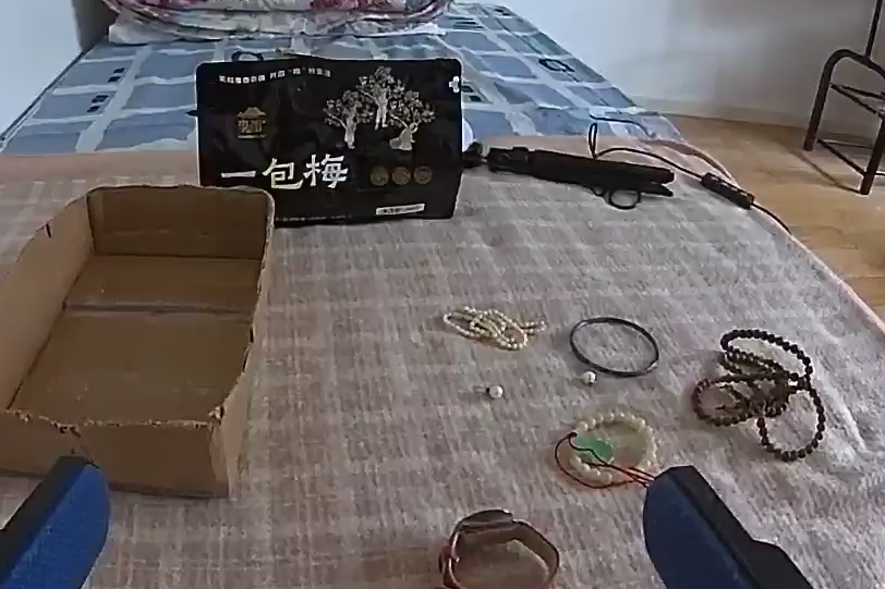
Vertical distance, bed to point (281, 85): 0.12 m
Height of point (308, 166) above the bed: 0.05 m
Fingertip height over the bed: 0.20 m
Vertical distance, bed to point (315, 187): 0.03 m
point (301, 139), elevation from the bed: 0.07 m
